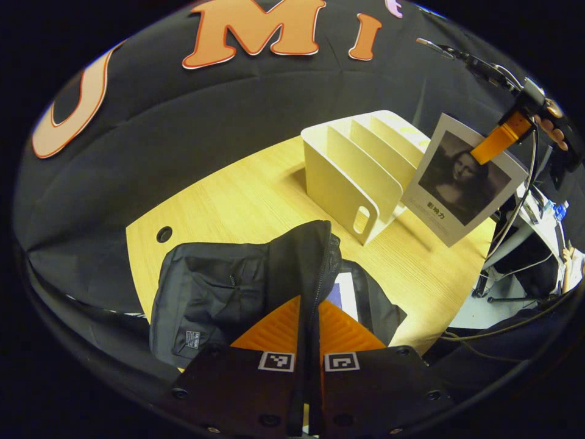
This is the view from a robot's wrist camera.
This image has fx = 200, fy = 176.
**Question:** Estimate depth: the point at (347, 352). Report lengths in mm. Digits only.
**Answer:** 64

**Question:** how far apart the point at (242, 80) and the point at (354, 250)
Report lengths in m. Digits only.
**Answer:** 0.520

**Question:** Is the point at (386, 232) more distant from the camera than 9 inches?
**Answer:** yep

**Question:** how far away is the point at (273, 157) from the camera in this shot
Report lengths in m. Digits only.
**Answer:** 0.588

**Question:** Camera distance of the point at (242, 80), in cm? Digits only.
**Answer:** 33.8

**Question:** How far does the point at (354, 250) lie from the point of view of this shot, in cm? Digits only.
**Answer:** 39.3

